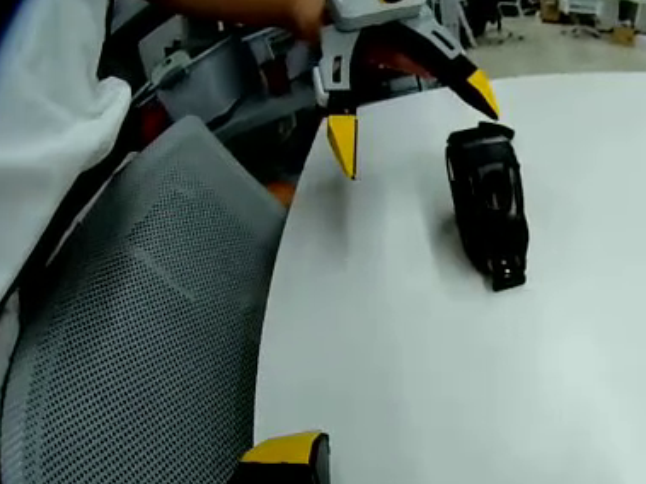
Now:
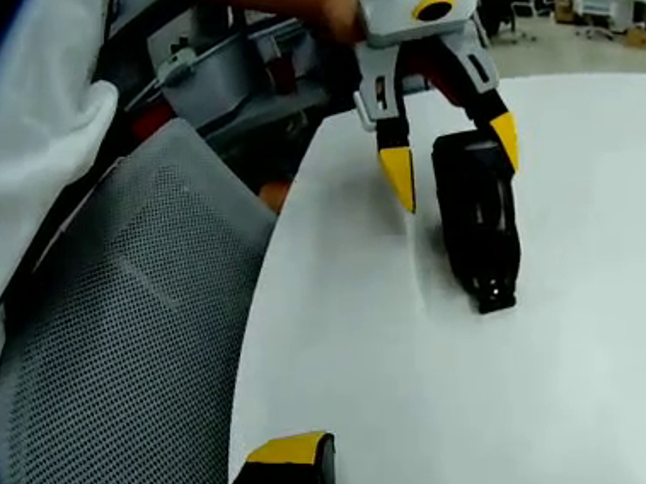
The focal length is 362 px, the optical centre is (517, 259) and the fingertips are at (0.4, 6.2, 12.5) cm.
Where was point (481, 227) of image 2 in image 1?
[495, 213]
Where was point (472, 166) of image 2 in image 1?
[486, 159]
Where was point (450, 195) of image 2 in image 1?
[465, 185]
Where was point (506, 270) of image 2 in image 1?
[517, 252]
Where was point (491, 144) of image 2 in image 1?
[502, 138]
